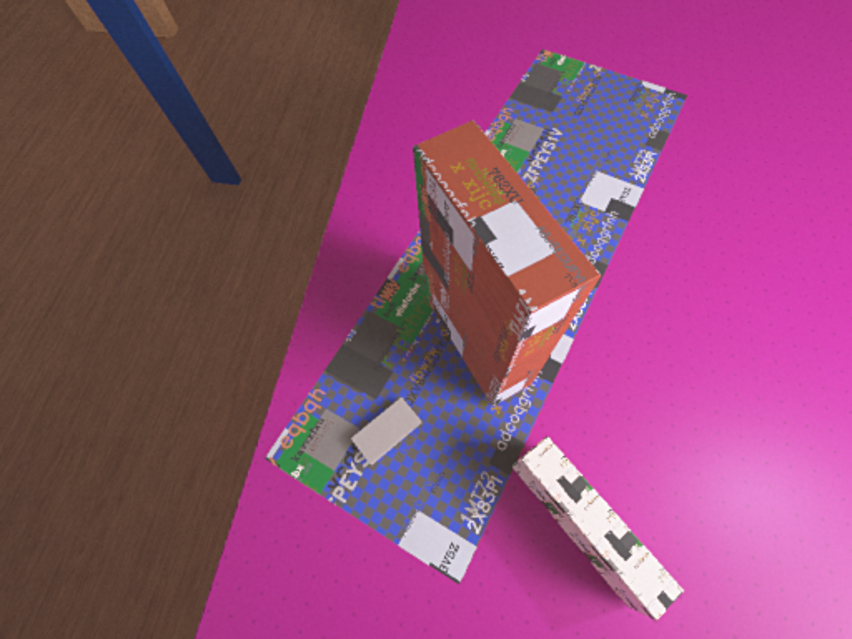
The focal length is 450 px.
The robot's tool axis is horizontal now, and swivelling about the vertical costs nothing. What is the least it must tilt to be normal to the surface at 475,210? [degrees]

90

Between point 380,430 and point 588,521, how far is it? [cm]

20.7

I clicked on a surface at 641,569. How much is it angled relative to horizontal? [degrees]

0

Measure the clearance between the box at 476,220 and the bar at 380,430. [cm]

7.3

